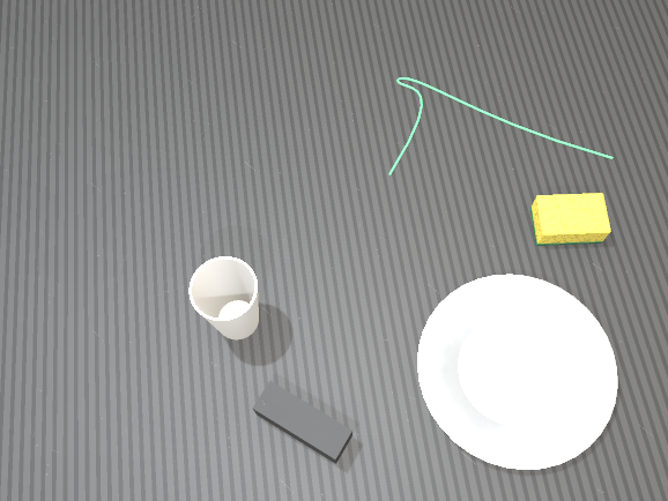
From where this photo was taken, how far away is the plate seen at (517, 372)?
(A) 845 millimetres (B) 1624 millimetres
(A) 845 millimetres
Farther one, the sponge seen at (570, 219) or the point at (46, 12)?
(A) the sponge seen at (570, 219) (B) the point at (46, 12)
(B) the point at (46, 12)
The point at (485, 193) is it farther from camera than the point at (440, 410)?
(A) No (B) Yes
(B) Yes
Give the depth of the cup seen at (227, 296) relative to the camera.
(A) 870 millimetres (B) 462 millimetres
(A) 870 millimetres
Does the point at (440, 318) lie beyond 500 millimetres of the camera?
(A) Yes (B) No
(A) Yes
